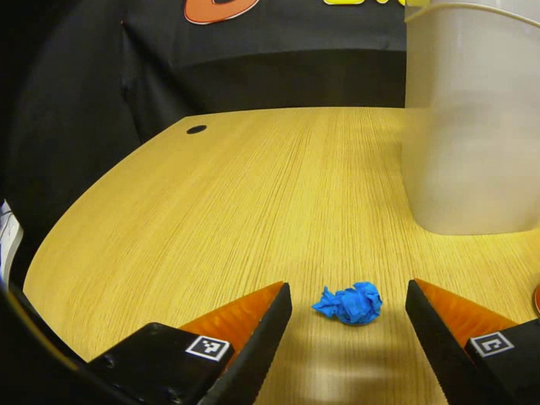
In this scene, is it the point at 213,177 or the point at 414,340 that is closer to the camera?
the point at 414,340

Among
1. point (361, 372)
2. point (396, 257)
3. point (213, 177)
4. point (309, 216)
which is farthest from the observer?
point (213, 177)

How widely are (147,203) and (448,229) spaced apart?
14.64 inches

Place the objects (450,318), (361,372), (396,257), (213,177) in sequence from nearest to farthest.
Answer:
(450,318) → (361,372) → (396,257) → (213,177)

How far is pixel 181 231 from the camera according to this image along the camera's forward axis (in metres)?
0.267

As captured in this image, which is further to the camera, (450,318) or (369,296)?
(369,296)

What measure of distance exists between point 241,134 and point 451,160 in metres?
0.400

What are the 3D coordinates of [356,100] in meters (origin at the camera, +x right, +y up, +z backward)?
(0.201, 0.294, -0.540)

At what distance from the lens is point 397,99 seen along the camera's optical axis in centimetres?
50.2

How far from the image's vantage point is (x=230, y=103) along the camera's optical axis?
2.097ft

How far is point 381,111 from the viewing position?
506 mm

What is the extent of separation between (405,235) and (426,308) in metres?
0.121

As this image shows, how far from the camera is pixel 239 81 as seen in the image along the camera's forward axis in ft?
1.943

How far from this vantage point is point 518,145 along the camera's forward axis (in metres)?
0.108

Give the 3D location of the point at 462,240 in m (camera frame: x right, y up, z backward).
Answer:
(0.178, -0.046, -0.179)

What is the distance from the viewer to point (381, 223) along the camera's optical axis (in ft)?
0.735

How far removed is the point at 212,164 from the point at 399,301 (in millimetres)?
332

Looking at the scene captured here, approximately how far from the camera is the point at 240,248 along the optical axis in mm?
233

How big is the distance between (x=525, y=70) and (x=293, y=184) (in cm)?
27.9

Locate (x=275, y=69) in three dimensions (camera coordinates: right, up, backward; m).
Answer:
(-0.012, 0.378, -0.547)

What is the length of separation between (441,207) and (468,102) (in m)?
0.110

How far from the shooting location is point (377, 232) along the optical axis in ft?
0.708

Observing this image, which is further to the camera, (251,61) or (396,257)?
(251,61)
